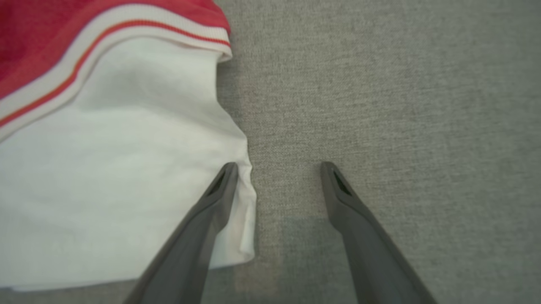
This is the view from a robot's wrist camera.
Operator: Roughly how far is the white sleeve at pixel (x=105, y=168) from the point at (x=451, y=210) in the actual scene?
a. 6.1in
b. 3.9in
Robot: a
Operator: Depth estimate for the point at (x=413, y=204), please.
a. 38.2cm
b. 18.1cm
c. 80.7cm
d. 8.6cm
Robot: d
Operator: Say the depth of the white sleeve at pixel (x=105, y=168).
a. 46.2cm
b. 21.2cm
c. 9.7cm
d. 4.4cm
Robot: c
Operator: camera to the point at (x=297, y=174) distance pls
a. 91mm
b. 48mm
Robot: a
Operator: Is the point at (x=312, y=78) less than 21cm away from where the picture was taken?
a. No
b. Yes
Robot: b
